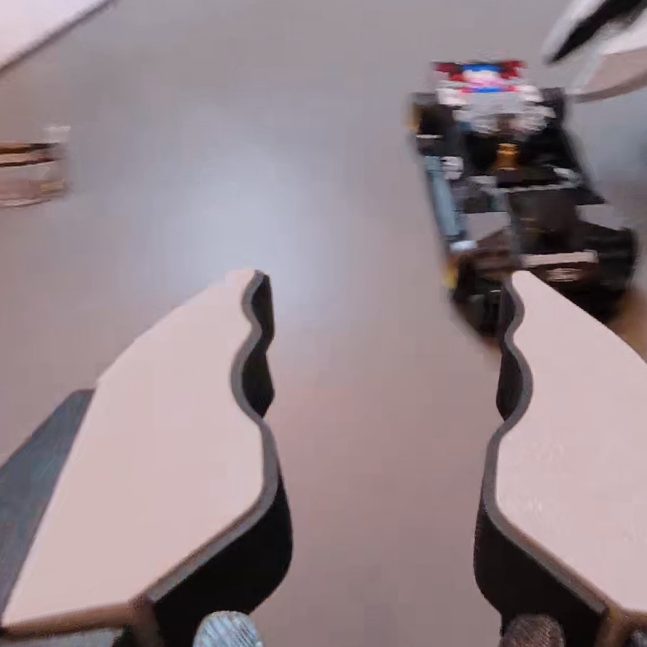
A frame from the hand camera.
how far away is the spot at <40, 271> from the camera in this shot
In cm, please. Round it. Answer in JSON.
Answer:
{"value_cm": 27}
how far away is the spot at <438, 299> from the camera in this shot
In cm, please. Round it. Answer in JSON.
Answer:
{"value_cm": 25}
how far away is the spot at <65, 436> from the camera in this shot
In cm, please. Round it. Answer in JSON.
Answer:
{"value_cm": 9}
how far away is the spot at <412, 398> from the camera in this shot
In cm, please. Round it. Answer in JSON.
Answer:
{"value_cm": 23}
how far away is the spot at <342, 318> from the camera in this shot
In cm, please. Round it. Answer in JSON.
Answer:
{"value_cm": 25}
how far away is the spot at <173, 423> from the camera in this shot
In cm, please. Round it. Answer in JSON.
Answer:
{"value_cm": 9}
